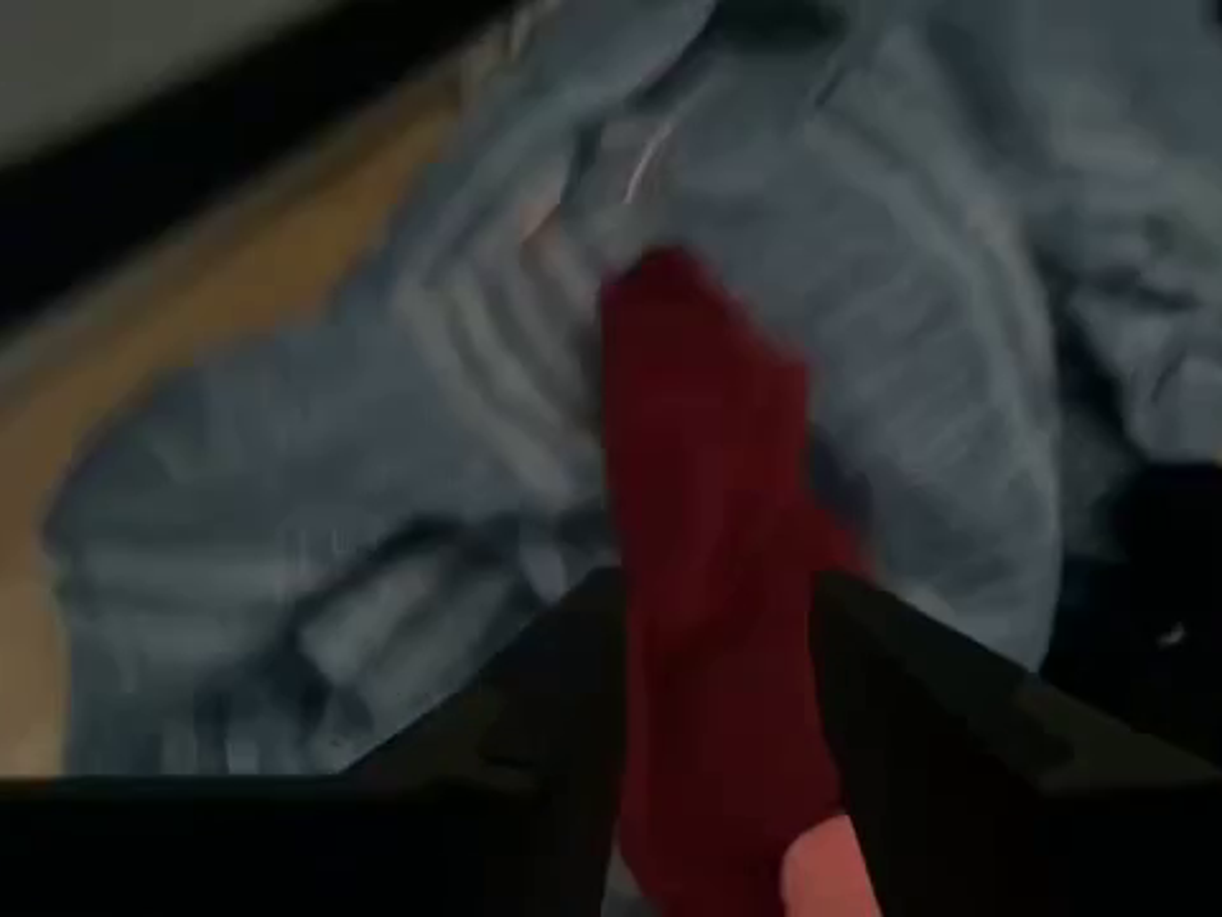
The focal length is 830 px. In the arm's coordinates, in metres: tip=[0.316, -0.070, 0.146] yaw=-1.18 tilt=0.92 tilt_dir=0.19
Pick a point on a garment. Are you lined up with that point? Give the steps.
Garment: pixel (950, 174)
Where the gripper would land if lowered straight down: (633, 711)
Gap right in the picture ≈ 0.079 m
Gap up in the picture ≈ 0.138 m
Picture right, in the arm's axes = (cos(yaw), sin(yaw)) = (cos(-1.18), sin(-1.18)) = (0.381, -0.925)
Picture up, in the arm's axes = (-sin(yaw), cos(yaw)) = (0.925, 0.381)
Move = gap right × picture right + gap up × picture up = 0.079 × (0.381, -0.925) + 0.138 × (0.925, 0.381) = (0.158, -0.020) m
New position = tip + move = (0.316, -0.070) + (0.158, -0.020) = (0.474, -0.090) m
Length of the move = √(0.158² + (-0.020)²) = 0.159 m
Lined up (within 0.02 m)? 0.159 ≥ 0.02, so no
